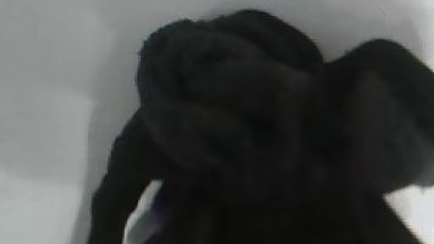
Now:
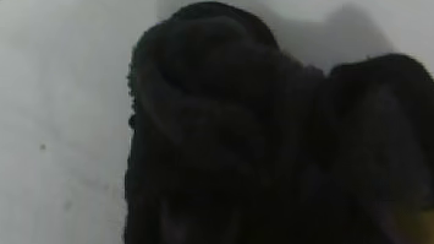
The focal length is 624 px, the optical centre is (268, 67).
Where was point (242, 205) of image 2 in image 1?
on the gripper
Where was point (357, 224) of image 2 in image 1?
on the gripper
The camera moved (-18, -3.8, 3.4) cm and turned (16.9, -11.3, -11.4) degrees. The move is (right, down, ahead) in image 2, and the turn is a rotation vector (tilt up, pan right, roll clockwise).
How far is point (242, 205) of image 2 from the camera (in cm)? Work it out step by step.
Match in image 1: it moves with the camera, so can't triangulate
Depth ≈ 10.6 cm
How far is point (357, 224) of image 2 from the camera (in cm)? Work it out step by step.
Match in image 1: it moves with the camera, so can't triangulate
Depth ≈ 9.8 cm
